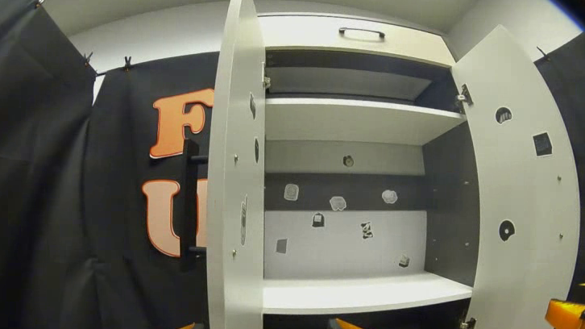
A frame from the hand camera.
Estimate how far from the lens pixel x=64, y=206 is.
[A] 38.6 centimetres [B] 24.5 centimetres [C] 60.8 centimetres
C
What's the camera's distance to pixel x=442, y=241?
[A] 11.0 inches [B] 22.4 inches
B
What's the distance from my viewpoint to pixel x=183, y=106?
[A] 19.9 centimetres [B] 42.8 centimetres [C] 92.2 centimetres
C
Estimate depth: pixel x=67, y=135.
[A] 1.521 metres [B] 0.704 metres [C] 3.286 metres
B
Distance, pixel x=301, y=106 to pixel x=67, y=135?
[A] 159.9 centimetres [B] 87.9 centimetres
B
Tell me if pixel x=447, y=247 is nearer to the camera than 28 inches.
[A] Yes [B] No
A
